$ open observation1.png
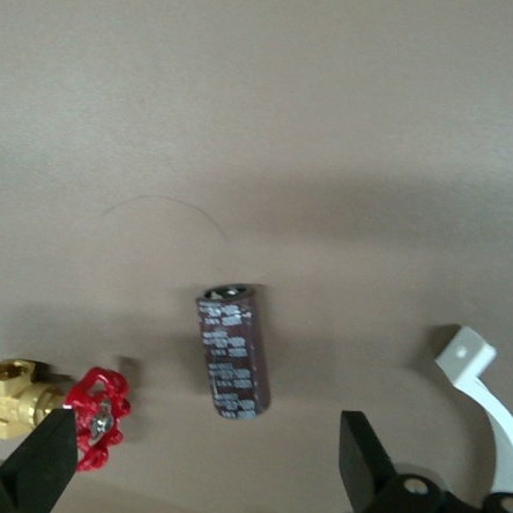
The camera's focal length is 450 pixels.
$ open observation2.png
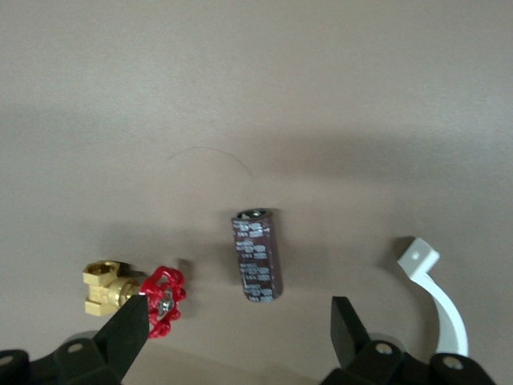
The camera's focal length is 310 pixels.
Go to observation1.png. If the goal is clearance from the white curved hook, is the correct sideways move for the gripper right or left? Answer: left
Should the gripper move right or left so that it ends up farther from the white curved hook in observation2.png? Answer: left
